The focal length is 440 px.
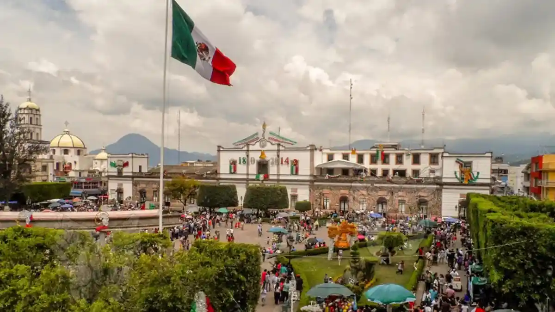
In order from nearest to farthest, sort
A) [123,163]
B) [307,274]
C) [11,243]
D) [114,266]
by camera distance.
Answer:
1. [114,266]
2. [11,243]
3. [307,274]
4. [123,163]

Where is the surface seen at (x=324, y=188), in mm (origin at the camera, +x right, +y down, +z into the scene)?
(5796, 4015, 53312)

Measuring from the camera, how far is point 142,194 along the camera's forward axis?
62.0 metres

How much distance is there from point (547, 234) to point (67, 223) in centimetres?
2618

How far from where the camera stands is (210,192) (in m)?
48.1

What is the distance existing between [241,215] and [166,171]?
974 inches

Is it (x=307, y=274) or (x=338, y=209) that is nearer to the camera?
(x=307, y=274)

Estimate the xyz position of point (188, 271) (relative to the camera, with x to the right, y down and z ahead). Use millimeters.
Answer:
(-2453, 3203, 12078)

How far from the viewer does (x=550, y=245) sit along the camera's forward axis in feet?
49.2

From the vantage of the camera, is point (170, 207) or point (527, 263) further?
point (170, 207)

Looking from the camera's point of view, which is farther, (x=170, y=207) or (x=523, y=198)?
(x=170, y=207)

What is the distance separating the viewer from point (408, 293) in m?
15.0

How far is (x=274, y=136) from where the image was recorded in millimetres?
56281

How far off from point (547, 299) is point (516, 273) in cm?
129

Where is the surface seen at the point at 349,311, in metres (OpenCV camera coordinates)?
(2.58, 5.58, 15.62)

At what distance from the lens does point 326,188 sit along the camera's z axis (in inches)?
2095

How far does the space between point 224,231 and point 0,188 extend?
20.4 meters

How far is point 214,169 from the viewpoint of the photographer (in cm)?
6544

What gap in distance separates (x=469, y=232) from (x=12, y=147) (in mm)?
40329

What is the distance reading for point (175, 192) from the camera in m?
52.4

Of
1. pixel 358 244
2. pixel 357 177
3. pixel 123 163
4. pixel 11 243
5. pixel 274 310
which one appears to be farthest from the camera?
pixel 123 163

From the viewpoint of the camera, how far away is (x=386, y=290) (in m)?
14.9

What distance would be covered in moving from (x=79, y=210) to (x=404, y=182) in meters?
34.1
